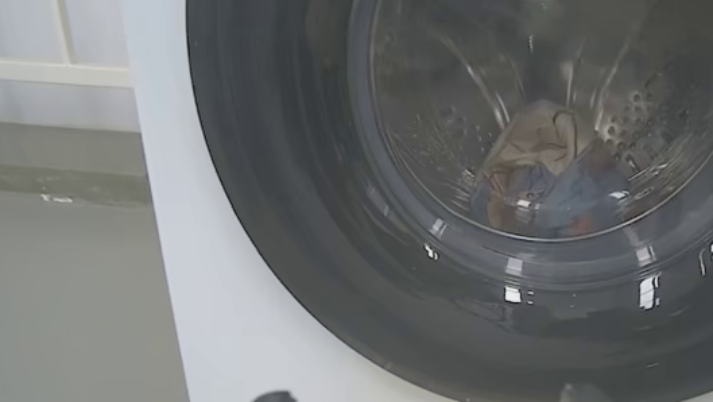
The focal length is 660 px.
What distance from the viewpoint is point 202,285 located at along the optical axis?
21.16 inches

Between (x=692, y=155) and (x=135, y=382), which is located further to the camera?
(x=135, y=382)

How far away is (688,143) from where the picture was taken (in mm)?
454

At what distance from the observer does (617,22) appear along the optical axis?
1.484 feet

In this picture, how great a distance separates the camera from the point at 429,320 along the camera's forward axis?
474 millimetres

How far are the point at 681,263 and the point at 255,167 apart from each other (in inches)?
12.04

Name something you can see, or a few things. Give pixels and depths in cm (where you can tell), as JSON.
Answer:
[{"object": "white washing machine", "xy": [260, 359], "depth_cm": 55.4}, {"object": "light-blue clothes", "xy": [558, 181]}]

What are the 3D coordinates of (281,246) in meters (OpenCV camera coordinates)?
(-0.052, 0.033, 0.477)

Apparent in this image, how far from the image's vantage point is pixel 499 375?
470mm

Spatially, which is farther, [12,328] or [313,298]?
[12,328]

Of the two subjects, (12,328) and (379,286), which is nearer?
(379,286)

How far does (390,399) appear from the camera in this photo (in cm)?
54.4

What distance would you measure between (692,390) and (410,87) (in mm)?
299

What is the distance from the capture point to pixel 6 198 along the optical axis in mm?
1358

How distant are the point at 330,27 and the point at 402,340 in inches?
8.77

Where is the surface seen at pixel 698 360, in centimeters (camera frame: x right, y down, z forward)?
(23.9, 11.0, 42.4)

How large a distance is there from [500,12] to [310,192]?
0.593ft

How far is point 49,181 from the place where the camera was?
4.285 ft
